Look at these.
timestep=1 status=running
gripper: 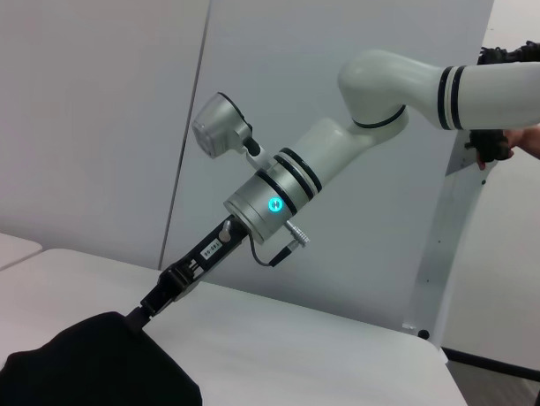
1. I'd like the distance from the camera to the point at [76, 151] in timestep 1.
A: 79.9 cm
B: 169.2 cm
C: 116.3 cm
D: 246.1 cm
A
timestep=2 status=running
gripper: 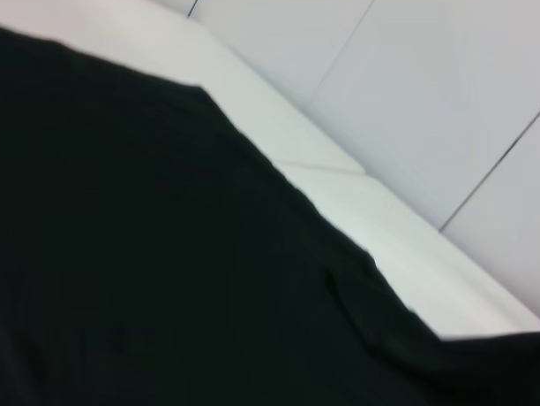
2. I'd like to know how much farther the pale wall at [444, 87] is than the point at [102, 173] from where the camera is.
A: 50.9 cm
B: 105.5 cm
A
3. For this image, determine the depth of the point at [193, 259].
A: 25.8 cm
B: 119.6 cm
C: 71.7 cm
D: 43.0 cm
D
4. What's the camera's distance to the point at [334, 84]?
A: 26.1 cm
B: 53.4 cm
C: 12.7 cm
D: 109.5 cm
D
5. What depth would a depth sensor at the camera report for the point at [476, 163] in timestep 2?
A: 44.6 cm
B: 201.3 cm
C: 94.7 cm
C
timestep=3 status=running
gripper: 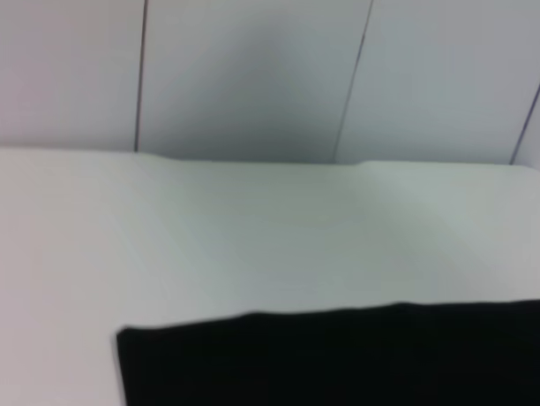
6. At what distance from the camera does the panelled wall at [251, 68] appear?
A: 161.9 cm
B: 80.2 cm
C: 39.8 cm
B
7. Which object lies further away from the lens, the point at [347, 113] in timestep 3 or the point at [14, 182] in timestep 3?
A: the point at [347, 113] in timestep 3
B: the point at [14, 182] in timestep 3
A
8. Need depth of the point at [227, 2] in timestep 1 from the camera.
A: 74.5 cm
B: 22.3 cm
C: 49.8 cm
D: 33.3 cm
A
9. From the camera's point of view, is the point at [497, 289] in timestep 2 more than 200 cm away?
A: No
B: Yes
A
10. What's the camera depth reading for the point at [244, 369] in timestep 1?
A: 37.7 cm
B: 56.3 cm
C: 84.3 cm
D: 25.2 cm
B
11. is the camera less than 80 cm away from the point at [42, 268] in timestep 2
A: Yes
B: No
A
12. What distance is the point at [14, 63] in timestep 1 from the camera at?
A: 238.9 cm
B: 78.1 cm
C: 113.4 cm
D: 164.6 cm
B
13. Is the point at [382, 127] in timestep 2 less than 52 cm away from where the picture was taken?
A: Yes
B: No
B
